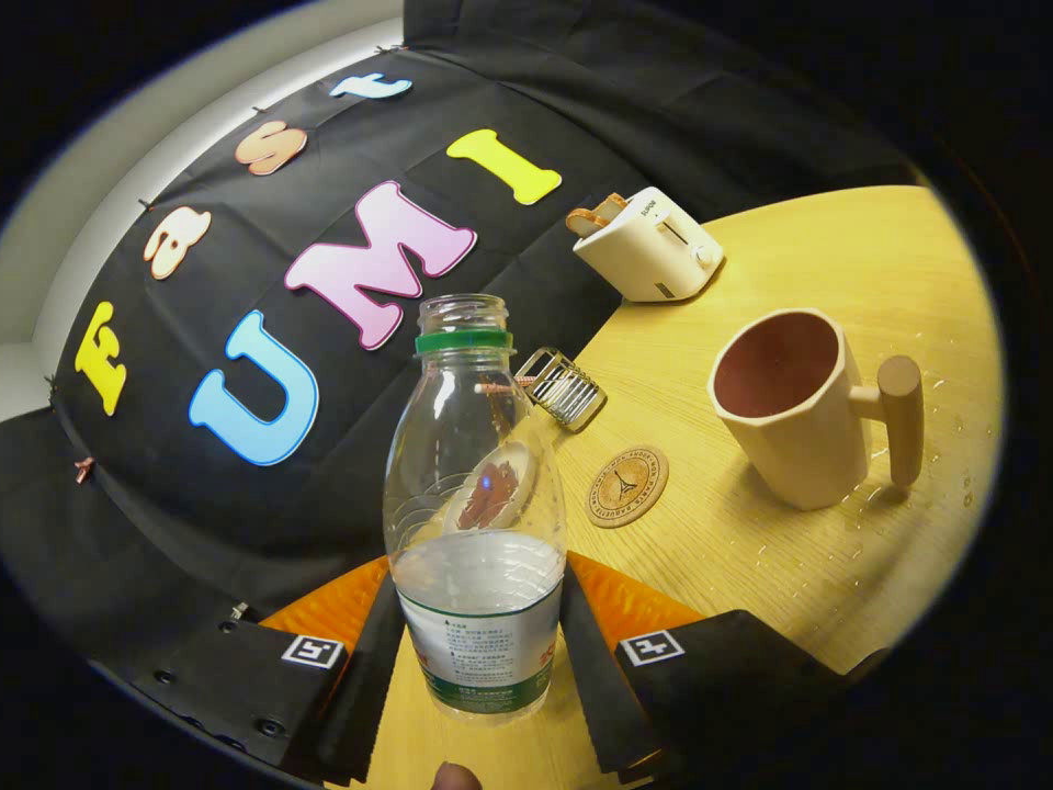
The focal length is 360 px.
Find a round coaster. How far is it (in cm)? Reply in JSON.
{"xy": [631, 481], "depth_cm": 31.1}
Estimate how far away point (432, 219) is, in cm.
66.5
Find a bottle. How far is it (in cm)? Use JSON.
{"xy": [474, 500], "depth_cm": 9.5}
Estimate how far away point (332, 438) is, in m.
0.69
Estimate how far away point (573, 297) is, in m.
0.73
